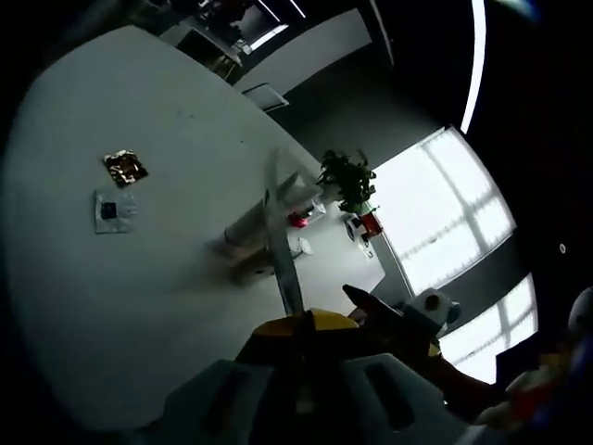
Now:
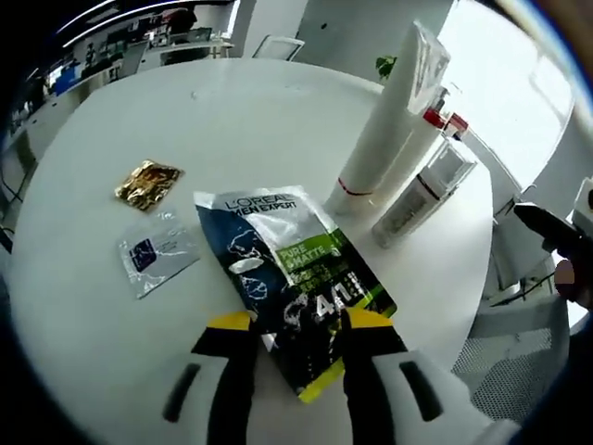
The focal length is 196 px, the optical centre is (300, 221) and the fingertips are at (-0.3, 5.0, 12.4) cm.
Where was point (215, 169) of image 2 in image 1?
[165, 185]
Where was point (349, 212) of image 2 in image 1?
[223, 252]
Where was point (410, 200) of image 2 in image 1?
[254, 260]
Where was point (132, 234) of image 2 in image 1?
[106, 193]
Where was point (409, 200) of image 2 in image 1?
[254, 260]
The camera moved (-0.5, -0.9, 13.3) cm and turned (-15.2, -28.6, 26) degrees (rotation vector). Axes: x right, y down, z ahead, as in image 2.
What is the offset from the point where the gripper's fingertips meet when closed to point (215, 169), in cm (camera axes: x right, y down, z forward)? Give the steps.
Match in image 1: (165, 185)
Lens distortion: too large to triangulate
Depth by eye ≈ 19.4 cm
Right of the camera ≈ -9.3 cm
Down from the camera ≈ -5.7 cm
Offset = (right, down, depth) − fingertips = (-9.3, -5.7, 19.4) − (-0.3, 5.0, 12.4) = (-9.0, -10.7, 7.0) cm
Is that point where the fingertips would close? no
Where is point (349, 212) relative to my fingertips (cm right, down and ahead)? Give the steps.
Match in image 1: (223, 252)
Lens distortion: too large to triangulate
Depth by eye ≈ 19.1 cm
Right of the camera = (x − centre x) × depth ÷ focal length = (349 − 300) × 19.1 ÷ 196 = 4.8 cm
Down from the camera = (y − centre y) × depth ÷ focal length = (212 − 221) × 19.1 ÷ 196 = -0.9 cm
Offset = (right, down, depth) − fingertips = (4.8, -0.9, 19.1) − (-0.3, 5.0, 12.4) = (5.1, -5.9, 6.7) cm
Is that point where the fingertips would close? no
